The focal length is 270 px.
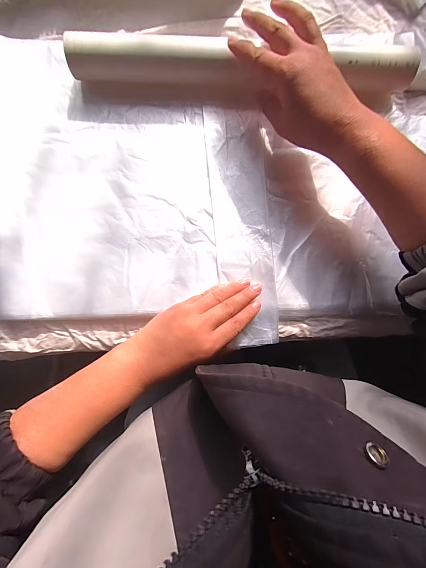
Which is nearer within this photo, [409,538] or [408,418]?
[409,538]

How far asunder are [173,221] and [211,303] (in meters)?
0.106

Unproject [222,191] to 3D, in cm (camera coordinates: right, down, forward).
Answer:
(1.1, -10.5, 30.8)

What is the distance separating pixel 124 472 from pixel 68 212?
10.27 inches

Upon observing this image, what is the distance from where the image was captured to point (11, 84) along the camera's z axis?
0.998 feet

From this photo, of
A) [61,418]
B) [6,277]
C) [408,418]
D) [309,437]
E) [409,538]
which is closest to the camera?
[409,538]

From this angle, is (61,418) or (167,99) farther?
(167,99)

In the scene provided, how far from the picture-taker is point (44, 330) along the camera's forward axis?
30.8cm

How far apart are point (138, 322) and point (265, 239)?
0.562ft

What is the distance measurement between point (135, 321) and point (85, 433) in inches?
4.51

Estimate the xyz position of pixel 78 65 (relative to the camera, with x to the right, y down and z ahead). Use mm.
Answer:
(-140, -227, 284)

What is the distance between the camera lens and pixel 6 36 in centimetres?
30.5

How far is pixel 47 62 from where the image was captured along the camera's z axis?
30.6cm

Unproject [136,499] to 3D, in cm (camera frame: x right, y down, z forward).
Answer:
(-4.7, 13.4, 16.8)

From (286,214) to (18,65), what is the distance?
1.116ft

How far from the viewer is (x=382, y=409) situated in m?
0.231

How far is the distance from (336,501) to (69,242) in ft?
1.032

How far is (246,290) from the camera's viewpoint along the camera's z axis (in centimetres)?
28.9

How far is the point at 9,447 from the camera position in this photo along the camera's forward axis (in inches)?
8.33

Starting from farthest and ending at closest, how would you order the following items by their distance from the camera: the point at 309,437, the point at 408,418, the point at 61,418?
1. the point at 61,418
2. the point at 408,418
3. the point at 309,437

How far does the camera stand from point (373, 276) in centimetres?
31.0

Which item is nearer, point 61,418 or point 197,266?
point 61,418

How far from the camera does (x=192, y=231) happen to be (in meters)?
0.309
